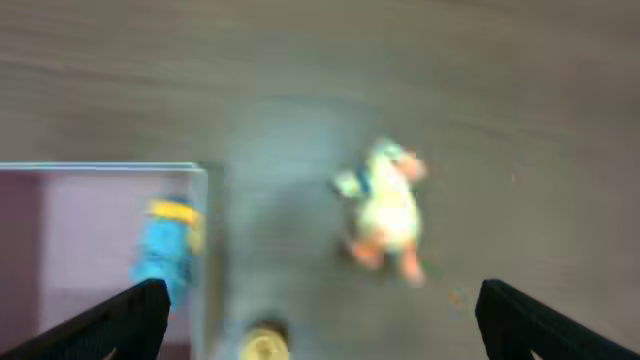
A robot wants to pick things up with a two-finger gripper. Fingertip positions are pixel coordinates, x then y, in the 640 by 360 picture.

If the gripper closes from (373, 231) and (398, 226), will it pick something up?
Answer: No

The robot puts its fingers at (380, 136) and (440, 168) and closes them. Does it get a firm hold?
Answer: No

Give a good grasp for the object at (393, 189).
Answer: [[352, 198], [416, 232]]

